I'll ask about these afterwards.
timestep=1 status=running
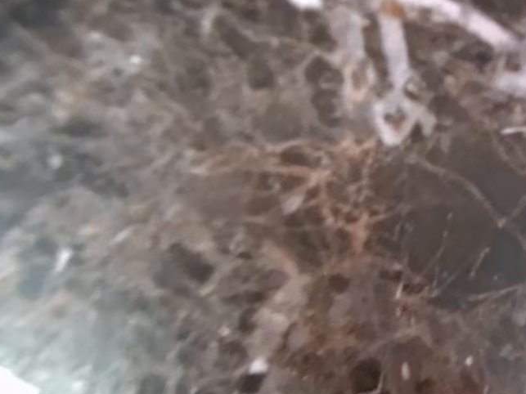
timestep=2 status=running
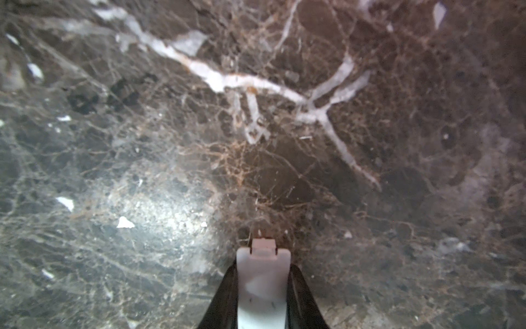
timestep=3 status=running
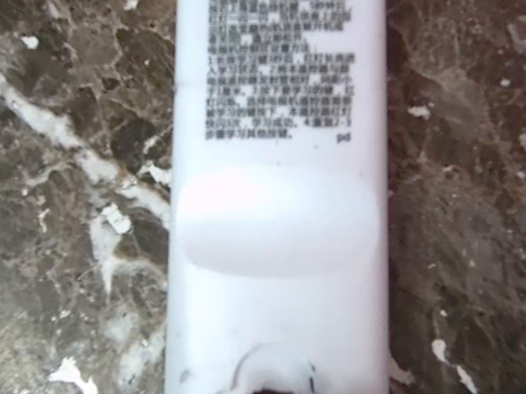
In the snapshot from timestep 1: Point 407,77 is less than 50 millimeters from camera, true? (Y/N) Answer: N
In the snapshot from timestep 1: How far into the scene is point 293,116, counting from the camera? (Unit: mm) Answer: 97 millimeters
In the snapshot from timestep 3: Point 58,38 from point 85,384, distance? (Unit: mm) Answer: 92 millimeters
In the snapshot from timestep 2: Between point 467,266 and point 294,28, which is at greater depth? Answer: Point 467,266
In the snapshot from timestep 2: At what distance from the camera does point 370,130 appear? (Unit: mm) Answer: 84 millimeters
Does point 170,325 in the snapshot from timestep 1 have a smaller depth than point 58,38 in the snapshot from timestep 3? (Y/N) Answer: Y
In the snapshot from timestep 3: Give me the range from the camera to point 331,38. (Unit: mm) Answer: 122 millimeters
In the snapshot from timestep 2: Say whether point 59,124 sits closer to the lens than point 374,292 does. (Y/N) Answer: Y
